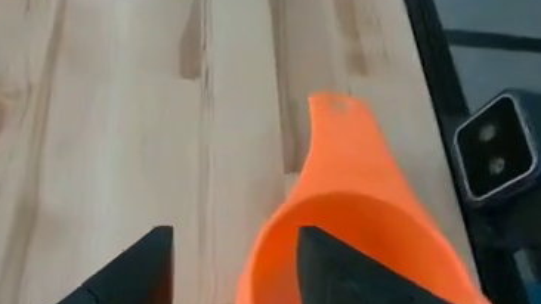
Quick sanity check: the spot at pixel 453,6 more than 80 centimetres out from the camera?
Yes
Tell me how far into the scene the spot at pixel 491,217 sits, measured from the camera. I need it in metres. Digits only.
0.261
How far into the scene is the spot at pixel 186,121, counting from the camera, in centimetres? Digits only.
25.7
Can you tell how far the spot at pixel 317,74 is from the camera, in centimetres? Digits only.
29.6
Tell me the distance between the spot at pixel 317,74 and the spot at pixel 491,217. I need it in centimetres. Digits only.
12.1
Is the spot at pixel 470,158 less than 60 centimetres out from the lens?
Yes
